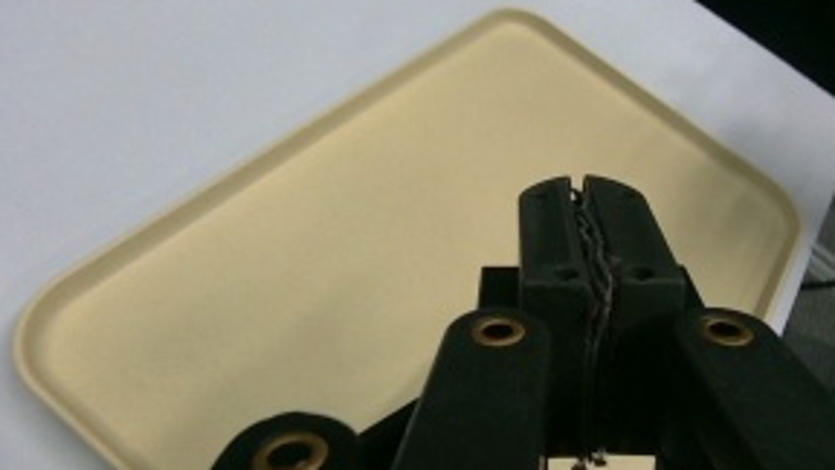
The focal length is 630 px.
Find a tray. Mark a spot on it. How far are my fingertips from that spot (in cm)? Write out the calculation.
Where the fingertips would meet: at (569, 254), depth ≈ 11.4 cm
Tray: at (271, 306), depth ≈ 28.0 cm
Forward = object depth - fingertip depth = 28.0 - 11.4 = 16.6 cm
Right of the fingertips ≈ -11.9 cm
Down from the fingertips ≈ 3.4 cm
Total distance = √(forward² + right² + down²) = √(16.6² + (-11.9)² + 3.4²) = 20.7 cm
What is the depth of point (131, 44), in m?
0.344
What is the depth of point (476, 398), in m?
0.063
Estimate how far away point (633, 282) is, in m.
0.081
